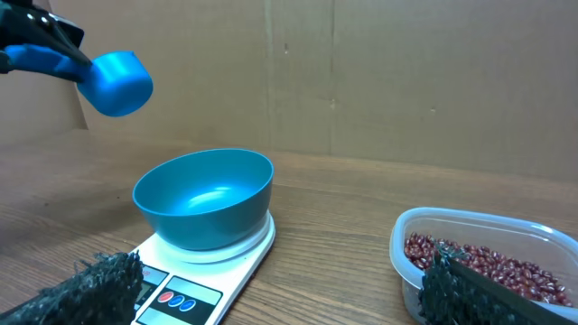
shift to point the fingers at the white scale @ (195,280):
3.9 inches left, 6.8 inches down
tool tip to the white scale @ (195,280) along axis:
6.2 inches
